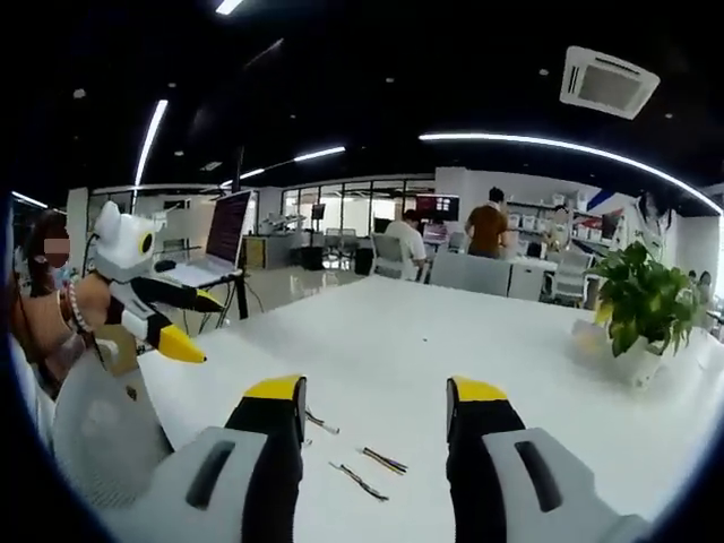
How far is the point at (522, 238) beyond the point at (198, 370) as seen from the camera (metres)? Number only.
4.19

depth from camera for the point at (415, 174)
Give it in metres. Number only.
5.62

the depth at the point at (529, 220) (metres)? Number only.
4.34

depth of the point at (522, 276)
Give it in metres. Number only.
2.48

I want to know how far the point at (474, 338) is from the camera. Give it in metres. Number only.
0.62

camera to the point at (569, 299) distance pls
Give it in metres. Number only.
2.08

